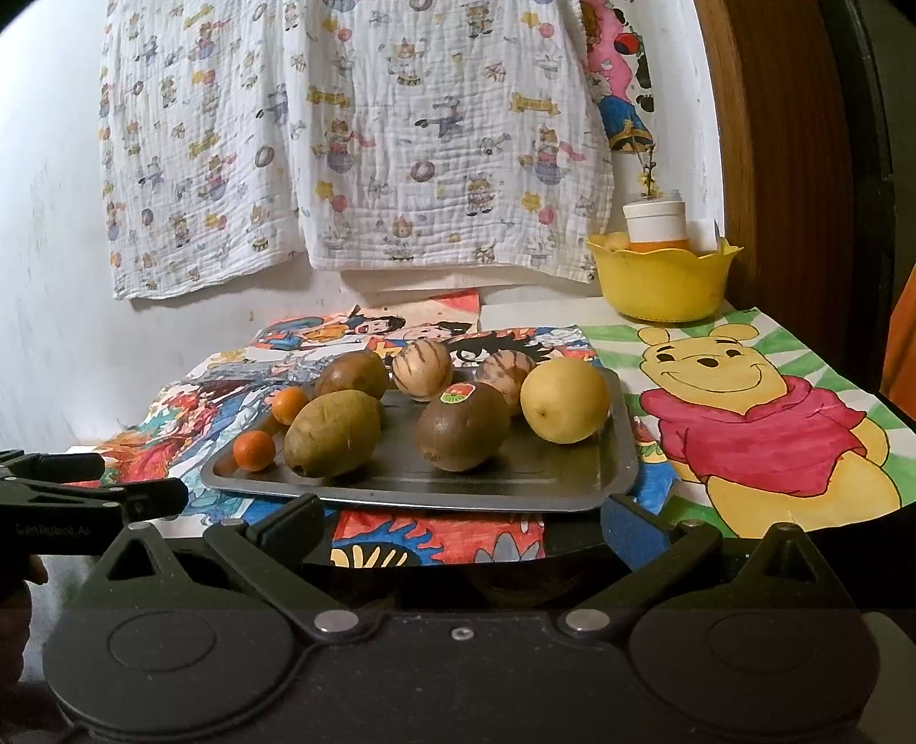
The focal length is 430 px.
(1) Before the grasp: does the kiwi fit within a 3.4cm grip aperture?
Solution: nope
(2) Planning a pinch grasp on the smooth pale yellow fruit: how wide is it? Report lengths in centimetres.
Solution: about 6cm
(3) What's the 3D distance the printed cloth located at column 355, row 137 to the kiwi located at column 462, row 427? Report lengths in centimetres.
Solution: about 52cm
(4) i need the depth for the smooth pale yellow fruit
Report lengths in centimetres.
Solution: about 25cm
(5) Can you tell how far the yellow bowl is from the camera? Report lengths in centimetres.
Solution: about 44cm
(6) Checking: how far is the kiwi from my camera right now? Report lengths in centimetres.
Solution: about 24cm
